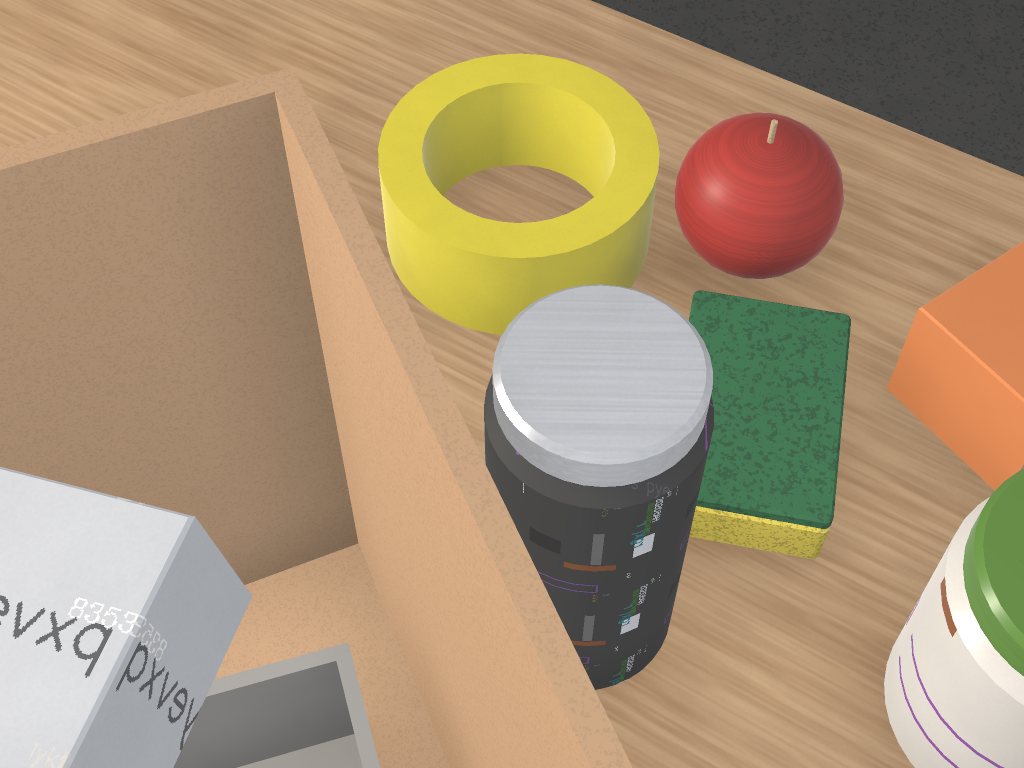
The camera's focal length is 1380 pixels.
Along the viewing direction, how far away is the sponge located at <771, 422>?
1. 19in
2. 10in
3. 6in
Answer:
1
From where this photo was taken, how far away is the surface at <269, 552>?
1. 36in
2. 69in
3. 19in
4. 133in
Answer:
3
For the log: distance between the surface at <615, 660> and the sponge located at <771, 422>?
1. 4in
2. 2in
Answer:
1
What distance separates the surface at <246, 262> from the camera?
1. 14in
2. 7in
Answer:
1
